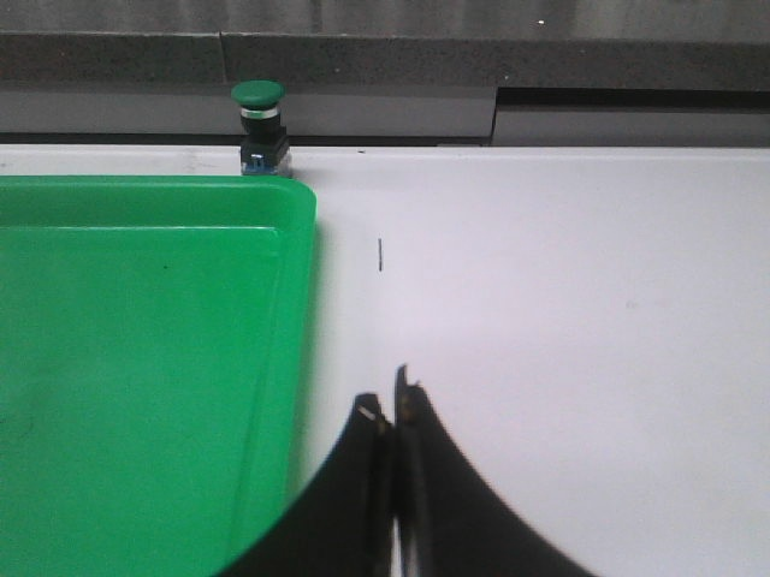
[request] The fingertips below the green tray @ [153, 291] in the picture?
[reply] yes
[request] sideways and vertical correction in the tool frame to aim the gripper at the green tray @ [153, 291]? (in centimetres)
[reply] left by 14.0 centimeters, then down by 6.3 centimeters
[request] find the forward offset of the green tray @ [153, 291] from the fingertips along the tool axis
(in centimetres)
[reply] 22.9 centimeters
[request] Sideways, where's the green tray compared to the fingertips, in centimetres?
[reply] left by 14.0 centimeters
